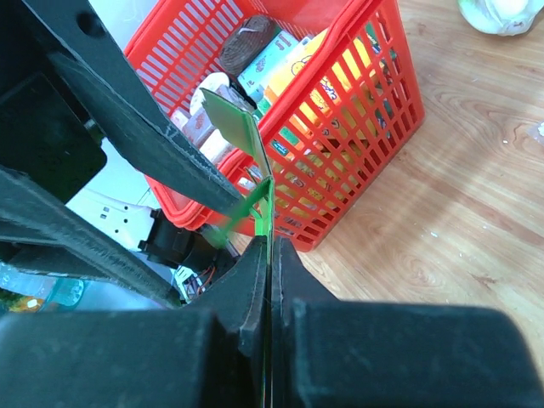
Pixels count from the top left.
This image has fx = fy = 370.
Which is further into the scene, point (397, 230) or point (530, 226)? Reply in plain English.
It's point (397, 230).
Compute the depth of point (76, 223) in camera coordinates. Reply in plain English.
I'd estimate 0.103 meters.
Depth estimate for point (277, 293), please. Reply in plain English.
The camera is 0.087 meters from point (277, 293).
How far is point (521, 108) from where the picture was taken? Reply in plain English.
Roughly 0.431 meters from the viewpoint.
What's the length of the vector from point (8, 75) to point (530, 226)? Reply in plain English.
About 0.448 meters apart.
